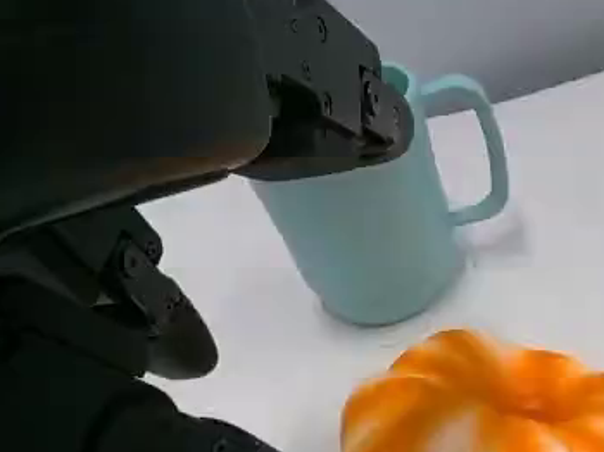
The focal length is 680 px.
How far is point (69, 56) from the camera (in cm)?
6.5
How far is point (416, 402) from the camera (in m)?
0.22
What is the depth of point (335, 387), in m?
0.31
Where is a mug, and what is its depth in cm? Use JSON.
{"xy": [366, 228], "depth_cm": 28.1}
